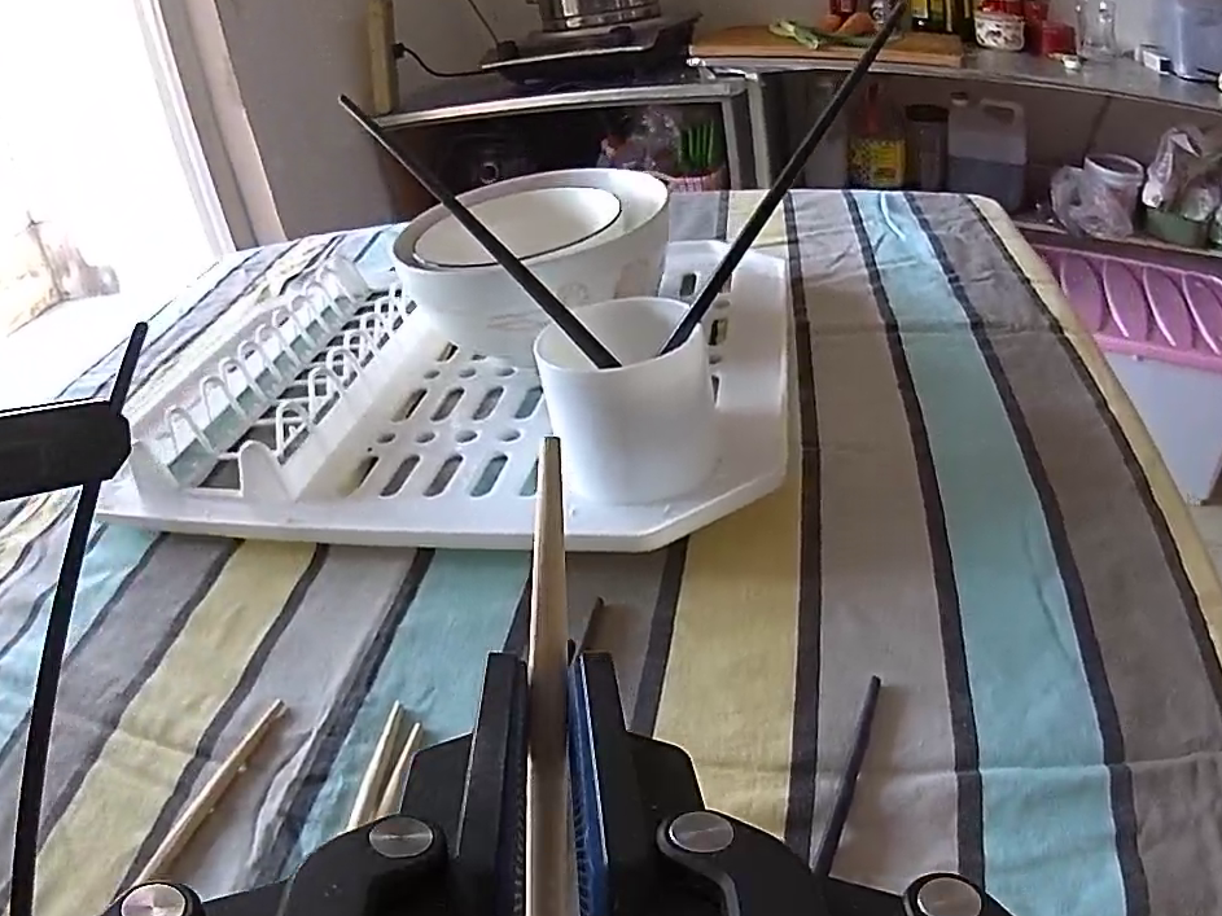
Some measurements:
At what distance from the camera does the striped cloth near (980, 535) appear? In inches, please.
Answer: 11.0 inches.
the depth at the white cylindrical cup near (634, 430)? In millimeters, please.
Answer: 297 millimeters.
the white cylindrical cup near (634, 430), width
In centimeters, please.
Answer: 6.3 centimeters.
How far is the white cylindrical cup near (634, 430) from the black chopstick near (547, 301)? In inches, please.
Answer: 2.8 inches.
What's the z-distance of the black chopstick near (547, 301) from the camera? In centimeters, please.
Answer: 32.7 centimeters.
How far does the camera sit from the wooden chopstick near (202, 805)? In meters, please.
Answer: 0.242 meters.
